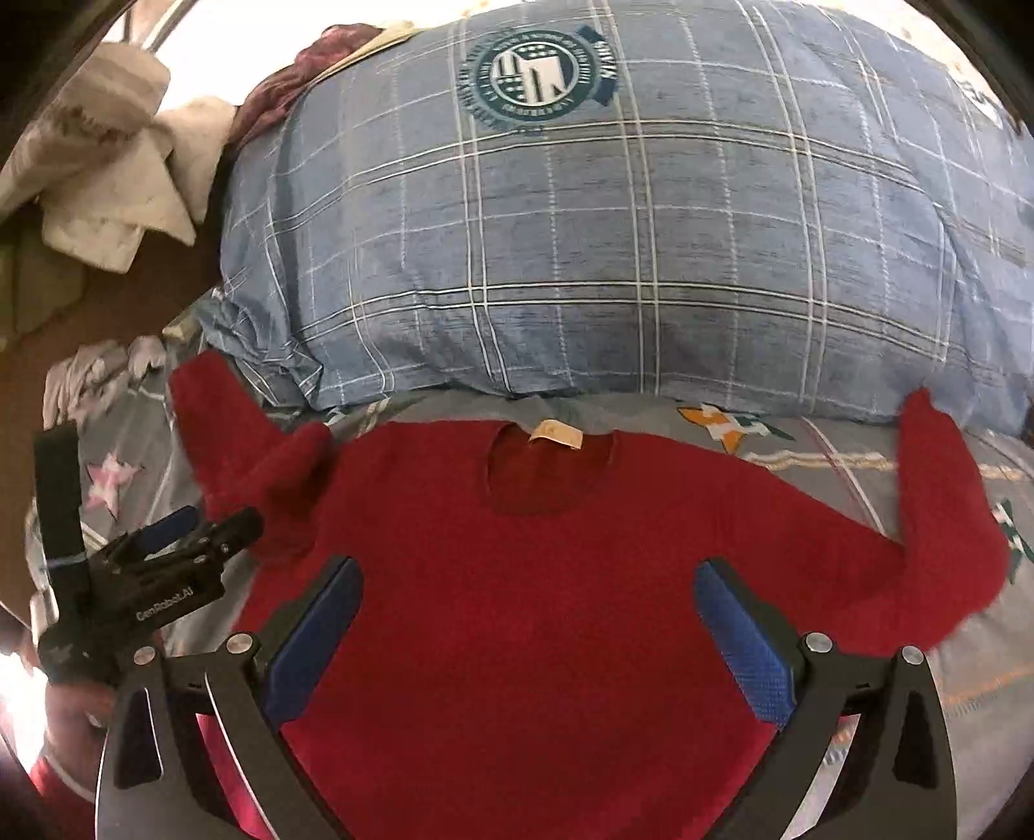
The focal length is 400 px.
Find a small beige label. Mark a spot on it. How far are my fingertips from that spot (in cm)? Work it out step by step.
Where the fingertips would meet: at (527, 549), depth ≈ 12.9 cm
Small beige label: at (555, 433), depth ≈ 32.8 cm
Forward = object depth − fingertip depth = 32.8 − 12.9 = 19.9 cm
Right of the fingertips ≈ 2.4 cm
Down from the fingertips ≈ -4.1 cm
Straight-line distance = √(forward² + right² + down²) = √(19.9² + 2.4² + (-4.1)²) = 20.5 cm
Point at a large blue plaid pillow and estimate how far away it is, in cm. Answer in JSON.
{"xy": [614, 225], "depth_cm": 32.8}
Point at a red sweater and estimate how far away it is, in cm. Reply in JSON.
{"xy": [517, 581], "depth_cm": 23.1}
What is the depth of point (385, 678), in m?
0.185
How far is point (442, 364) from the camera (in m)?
0.440
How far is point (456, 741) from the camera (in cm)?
15.4
